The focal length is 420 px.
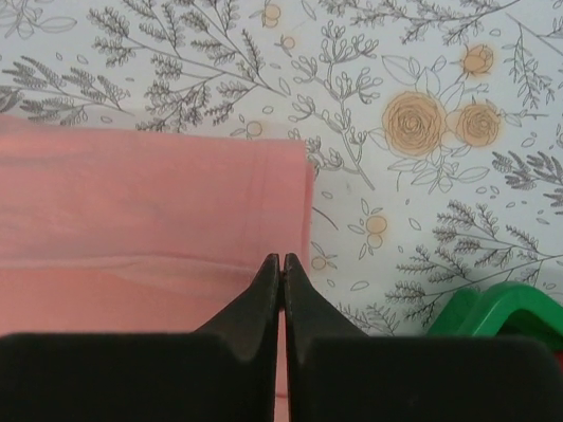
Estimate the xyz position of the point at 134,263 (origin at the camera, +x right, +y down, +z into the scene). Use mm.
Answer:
(-80, 29, 229)

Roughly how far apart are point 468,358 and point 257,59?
0.778ft

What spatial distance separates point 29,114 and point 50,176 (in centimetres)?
4.5

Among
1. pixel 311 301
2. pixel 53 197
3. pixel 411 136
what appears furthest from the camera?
pixel 411 136

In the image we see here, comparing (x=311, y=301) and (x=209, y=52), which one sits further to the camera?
(x=209, y=52)

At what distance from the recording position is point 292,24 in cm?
24.5

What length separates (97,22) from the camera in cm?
23.9

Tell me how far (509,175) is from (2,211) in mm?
295

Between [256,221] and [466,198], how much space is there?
0.431 feet

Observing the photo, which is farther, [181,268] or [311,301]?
[181,268]

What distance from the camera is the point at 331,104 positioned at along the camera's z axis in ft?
0.815

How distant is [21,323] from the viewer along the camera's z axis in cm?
22.6

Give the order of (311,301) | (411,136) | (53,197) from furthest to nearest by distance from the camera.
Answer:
(411,136), (53,197), (311,301)

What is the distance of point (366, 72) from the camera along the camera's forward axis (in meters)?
0.248

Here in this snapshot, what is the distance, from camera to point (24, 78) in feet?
0.783

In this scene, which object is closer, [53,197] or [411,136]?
[53,197]

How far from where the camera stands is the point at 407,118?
0.251 m

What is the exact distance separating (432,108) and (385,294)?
4.64 inches

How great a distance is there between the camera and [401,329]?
0.849 feet

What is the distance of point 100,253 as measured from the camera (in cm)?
22.8

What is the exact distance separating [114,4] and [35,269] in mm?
157

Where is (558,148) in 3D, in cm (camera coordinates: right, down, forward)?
(17.4, -3.9, 25.7)

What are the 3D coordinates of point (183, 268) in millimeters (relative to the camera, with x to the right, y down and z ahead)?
(-54, 31, 230)
